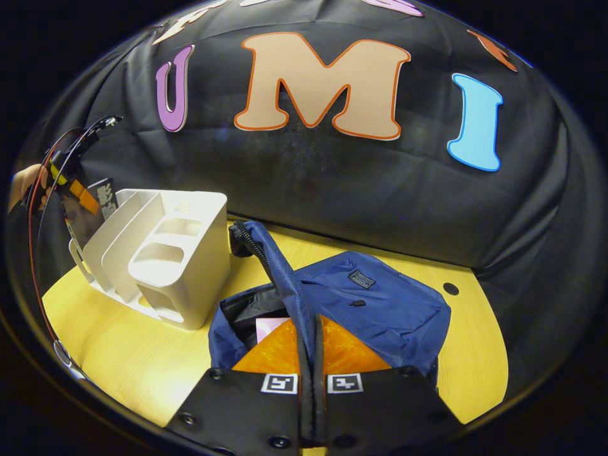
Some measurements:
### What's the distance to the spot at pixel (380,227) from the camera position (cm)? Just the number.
51.7

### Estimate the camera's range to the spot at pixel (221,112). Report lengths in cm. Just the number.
38.6

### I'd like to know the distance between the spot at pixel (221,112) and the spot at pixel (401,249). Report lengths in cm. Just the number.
64.3

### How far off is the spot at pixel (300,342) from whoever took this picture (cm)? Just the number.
9.7

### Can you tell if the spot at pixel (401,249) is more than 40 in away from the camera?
no

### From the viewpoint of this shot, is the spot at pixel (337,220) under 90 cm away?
yes

